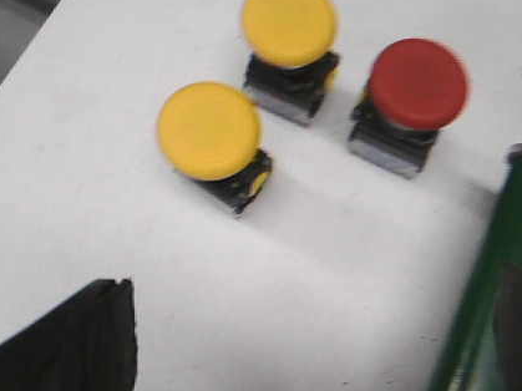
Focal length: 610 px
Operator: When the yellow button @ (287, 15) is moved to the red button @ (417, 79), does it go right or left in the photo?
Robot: Right.
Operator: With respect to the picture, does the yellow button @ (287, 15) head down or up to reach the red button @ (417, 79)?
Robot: Down.
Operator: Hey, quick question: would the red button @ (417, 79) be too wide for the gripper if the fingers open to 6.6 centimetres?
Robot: No.
